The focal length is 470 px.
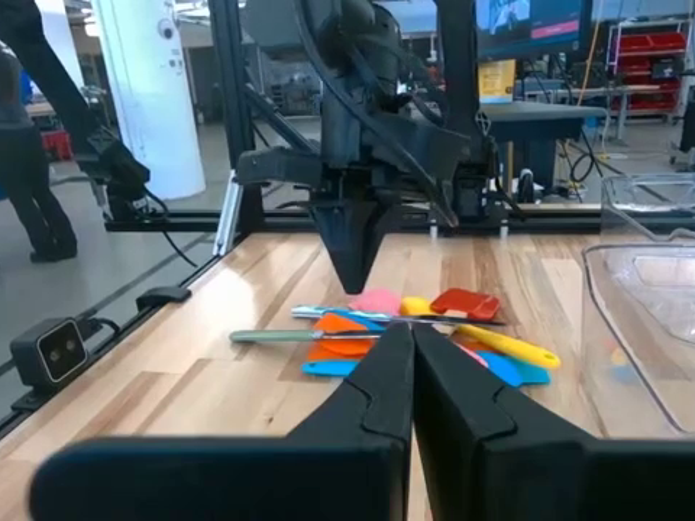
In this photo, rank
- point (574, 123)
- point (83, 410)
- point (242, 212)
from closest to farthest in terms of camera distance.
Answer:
1. point (83, 410)
2. point (242, 212)
3. point (574, 123)

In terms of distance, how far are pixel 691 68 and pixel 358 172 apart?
5.194 metres

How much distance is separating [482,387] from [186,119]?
14.242 feet

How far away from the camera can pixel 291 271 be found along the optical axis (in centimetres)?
64.6

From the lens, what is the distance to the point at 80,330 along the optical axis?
44.4 cm

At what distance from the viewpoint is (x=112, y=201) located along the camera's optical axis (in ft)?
2.796

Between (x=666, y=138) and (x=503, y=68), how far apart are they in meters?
3.941

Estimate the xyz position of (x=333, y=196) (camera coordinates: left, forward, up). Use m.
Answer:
(0.009, 0.333, 0.045)

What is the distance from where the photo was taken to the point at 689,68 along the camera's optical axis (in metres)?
4.136

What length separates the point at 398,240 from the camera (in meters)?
0.732

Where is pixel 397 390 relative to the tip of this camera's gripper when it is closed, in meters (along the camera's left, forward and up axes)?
(0.008, -0.038, 0.000)

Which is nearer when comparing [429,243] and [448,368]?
[448,368]

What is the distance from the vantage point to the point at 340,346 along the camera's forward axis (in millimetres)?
435

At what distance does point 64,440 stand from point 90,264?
3347mm

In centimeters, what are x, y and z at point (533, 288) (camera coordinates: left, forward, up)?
(-21.9, 54.2, -3.3)

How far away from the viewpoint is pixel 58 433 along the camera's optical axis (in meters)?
0.365

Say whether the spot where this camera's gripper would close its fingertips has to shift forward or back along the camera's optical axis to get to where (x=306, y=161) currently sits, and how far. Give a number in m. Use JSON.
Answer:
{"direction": "forward", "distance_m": 0.187}

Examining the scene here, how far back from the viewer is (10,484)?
1.055 feet

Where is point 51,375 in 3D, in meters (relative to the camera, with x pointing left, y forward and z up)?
(0.249, 0.405, -0.097)

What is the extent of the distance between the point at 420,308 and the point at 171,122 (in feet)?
13.114

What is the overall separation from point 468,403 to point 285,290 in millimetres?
533

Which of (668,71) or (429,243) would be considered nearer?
(429,243)

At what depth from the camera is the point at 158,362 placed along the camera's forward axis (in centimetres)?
45.0

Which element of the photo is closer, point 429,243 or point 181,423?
point 181,423

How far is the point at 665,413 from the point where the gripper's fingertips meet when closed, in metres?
0.184

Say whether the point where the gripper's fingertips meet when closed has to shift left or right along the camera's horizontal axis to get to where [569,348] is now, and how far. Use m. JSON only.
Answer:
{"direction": "right", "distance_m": 0.190}

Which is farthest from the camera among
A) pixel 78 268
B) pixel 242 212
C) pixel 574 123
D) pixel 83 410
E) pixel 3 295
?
pixel 78 268
